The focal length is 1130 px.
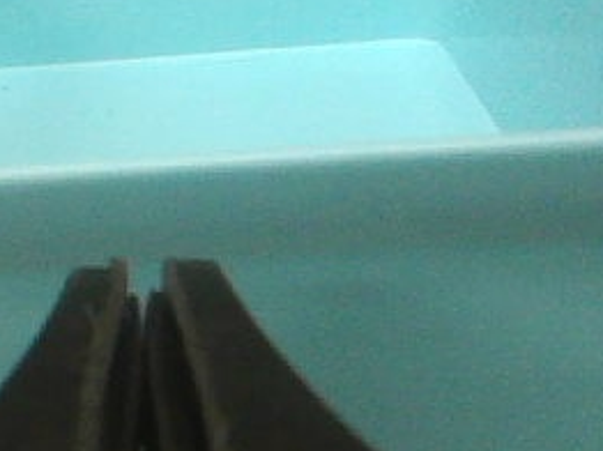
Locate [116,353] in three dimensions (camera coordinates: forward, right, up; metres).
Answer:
(0.104, -0.017, -0.012)

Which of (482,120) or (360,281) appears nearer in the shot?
(360,281)

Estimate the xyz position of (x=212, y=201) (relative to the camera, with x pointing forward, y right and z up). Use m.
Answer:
(0.147, -0.011, 0.003)

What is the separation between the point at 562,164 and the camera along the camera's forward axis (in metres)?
0.148

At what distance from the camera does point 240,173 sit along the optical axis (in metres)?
0.145

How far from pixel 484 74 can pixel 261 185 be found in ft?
0.836

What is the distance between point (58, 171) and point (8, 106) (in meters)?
0.278

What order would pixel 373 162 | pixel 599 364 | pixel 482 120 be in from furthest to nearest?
pixel 482 120 → pixel 599 364 → pixel 373 162

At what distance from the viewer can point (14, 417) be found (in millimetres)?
88

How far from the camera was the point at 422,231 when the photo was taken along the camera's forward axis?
0.152m

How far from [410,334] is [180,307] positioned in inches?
2.31

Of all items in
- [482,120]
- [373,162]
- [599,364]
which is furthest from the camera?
[482,120]

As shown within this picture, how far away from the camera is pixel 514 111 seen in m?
0.360

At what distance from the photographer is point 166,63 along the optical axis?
17.44 inches

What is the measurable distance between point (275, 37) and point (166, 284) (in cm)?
34.1

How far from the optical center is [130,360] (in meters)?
0.112

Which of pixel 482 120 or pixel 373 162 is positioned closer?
pixel 373 162

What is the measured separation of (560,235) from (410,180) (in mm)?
22

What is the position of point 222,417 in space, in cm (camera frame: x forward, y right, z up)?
(8.9, -0.6, -1.4)

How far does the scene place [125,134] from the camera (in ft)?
1.260

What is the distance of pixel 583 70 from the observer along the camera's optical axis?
0.294 m

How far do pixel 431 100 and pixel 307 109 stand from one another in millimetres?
43
